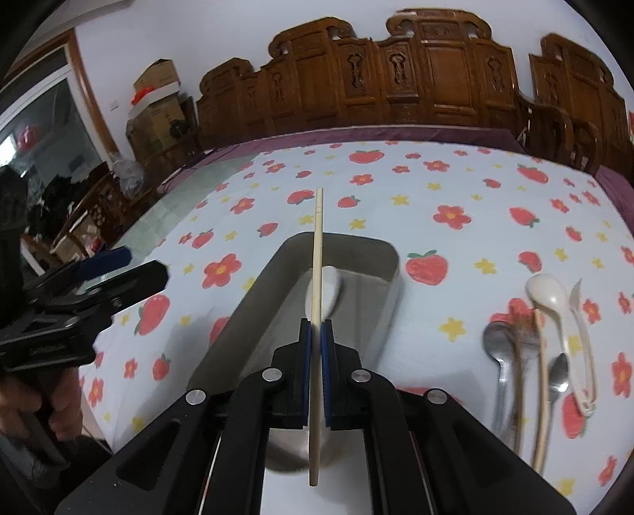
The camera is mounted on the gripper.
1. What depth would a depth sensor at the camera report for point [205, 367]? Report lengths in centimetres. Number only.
17.8
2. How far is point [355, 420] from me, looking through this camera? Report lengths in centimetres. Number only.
6.5
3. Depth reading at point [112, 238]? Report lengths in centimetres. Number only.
92.9
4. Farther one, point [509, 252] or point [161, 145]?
point [161, 145]
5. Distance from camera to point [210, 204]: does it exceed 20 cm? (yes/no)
Yes
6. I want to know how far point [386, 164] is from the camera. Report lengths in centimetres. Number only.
44.7
